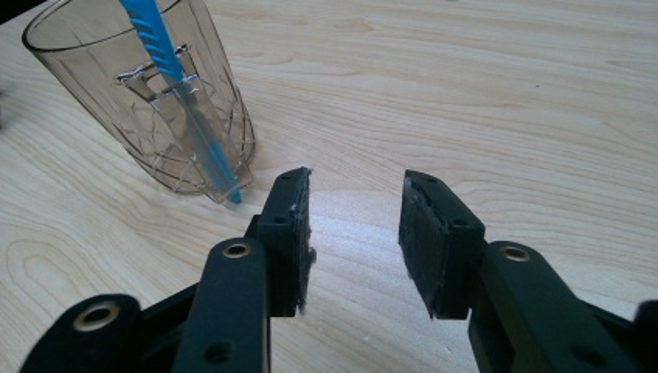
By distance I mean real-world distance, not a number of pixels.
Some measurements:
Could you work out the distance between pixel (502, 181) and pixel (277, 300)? 14.8 centimeters.
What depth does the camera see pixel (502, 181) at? 18.0 centimeters.
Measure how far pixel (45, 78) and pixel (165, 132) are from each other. 28.5 centimeters.
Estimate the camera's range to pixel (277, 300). 8.0 centimeters.
